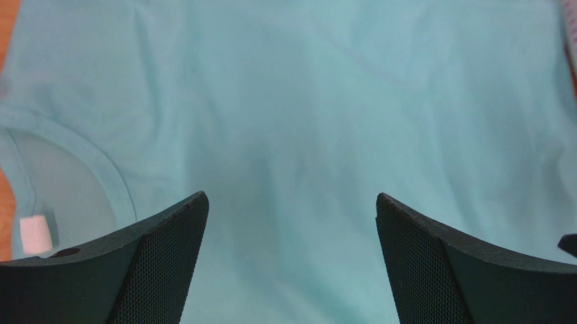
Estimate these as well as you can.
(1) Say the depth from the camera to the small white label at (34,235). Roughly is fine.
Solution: around 0.21m
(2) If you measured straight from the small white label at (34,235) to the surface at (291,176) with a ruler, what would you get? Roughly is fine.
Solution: around 0.20m
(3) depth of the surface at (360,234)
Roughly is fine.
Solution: around 0.27m
